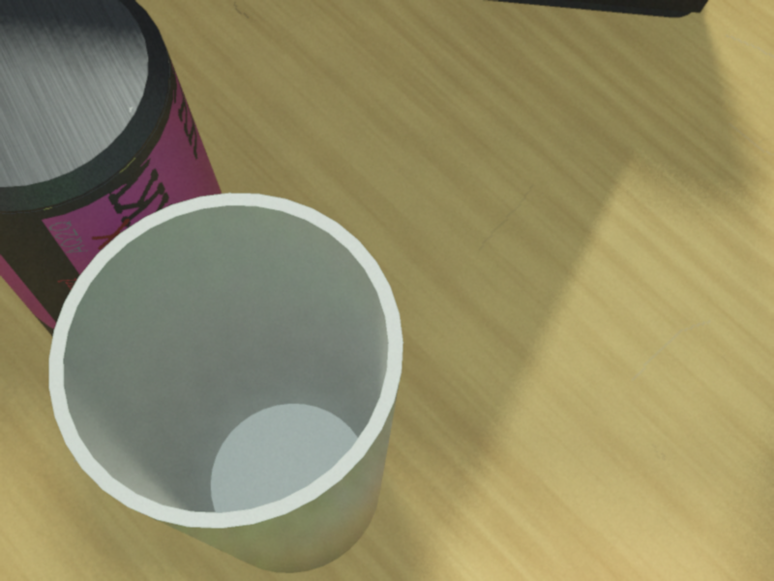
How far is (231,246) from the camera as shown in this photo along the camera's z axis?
11.32 inches

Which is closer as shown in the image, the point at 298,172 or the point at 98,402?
the point at 98,402

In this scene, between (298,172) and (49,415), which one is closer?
(49,415)

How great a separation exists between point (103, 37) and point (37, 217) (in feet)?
0.15

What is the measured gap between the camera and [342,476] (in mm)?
246

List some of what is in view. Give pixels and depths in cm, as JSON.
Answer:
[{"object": "cup", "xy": [234, 377], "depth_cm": 34.3}]

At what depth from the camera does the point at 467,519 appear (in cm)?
35.4

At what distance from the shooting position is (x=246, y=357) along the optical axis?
33.7cm

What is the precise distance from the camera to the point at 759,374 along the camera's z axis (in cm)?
36.7

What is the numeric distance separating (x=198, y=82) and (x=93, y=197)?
0.16 meters

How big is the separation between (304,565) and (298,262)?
0.10 meters

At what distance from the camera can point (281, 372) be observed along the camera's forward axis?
13.71 inches

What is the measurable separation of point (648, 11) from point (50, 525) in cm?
26.0

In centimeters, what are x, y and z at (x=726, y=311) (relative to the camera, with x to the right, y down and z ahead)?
(10.6, 0.6, 37.6)

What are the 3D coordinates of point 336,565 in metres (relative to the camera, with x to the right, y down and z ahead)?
(-0.015, 0.080, 0.351)

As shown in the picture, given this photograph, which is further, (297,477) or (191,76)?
(191,76)

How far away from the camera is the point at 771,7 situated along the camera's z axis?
0.42 metres

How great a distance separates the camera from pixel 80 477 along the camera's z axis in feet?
1.20
